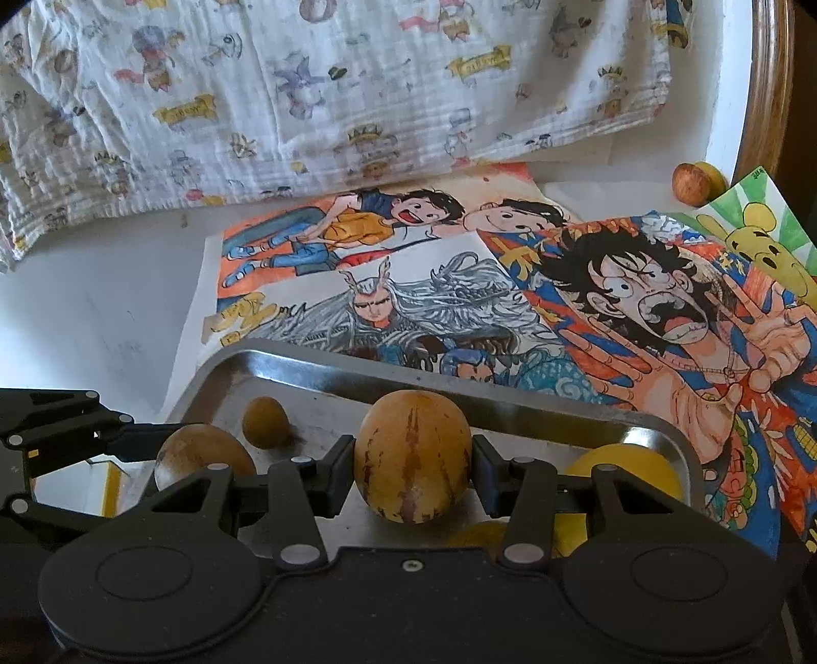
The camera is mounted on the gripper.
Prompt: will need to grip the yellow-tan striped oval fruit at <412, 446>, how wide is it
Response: Approximately 0.039 metres

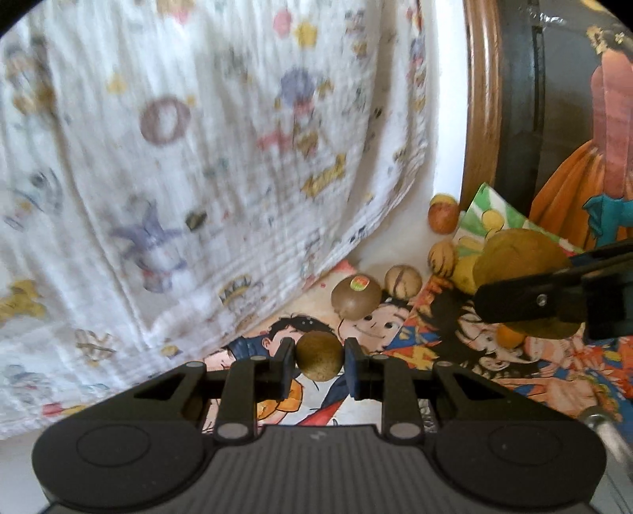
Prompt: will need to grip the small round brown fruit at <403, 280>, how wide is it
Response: Approximately 0.051 metres

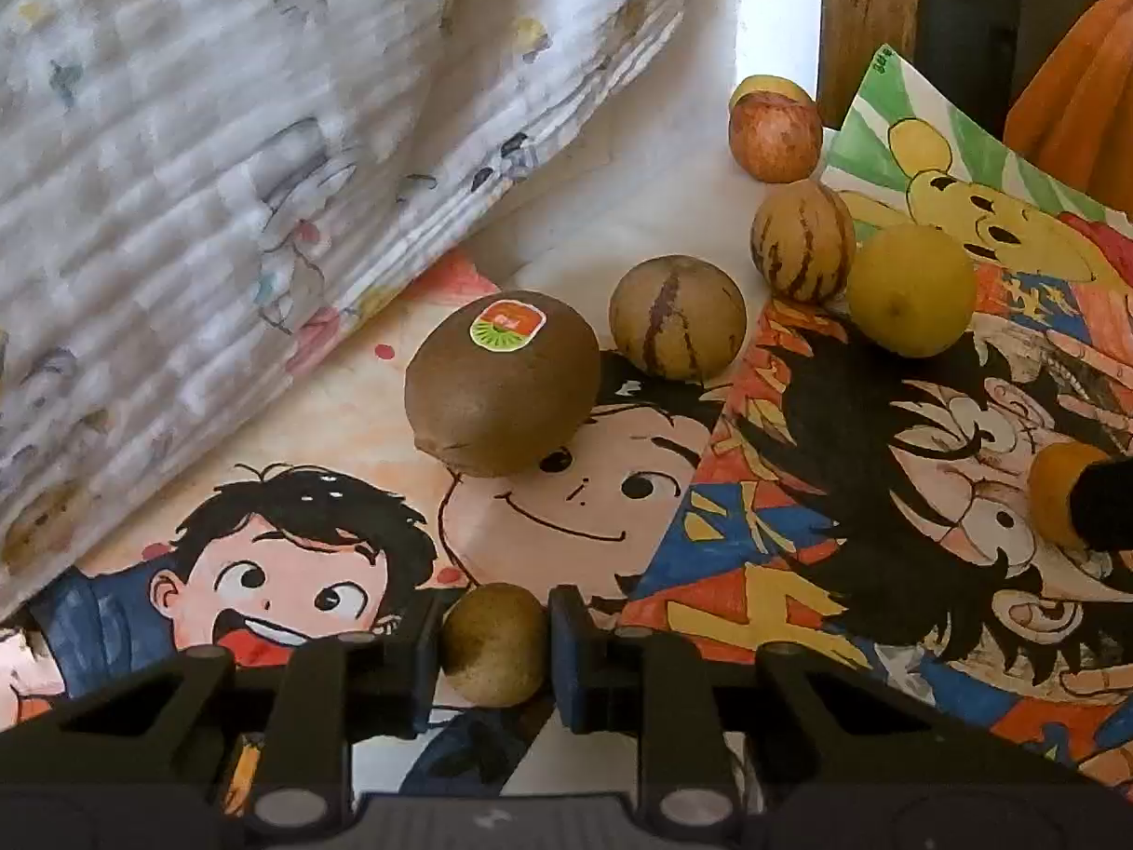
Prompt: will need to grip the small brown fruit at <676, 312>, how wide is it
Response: Approximately 0.050 metres

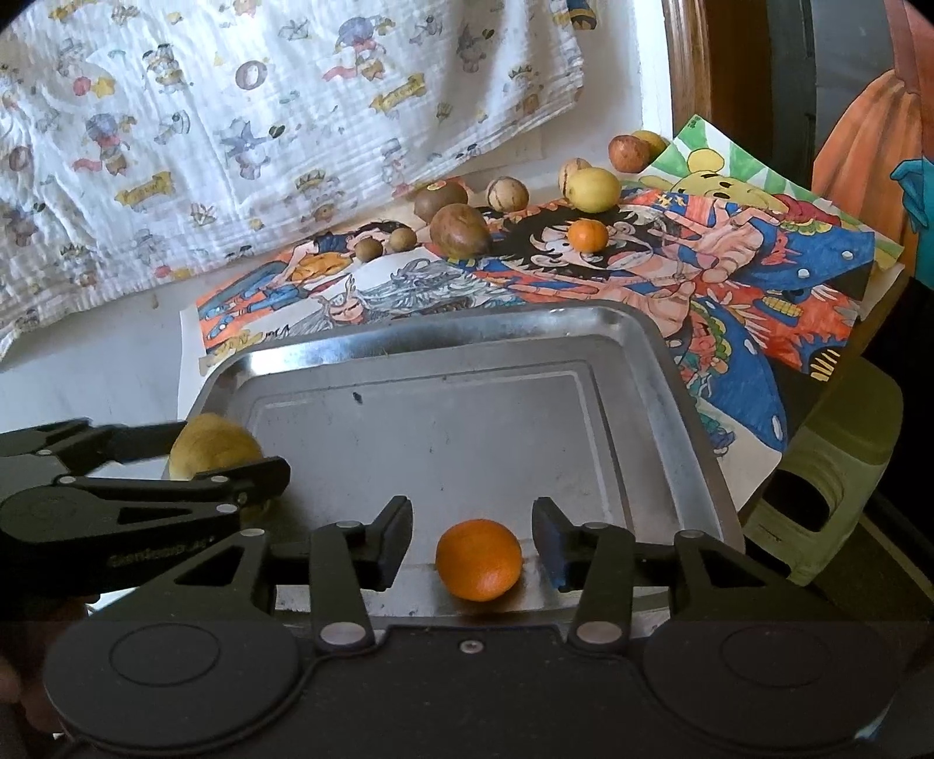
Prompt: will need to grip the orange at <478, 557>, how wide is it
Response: Approximately 0.032 metres

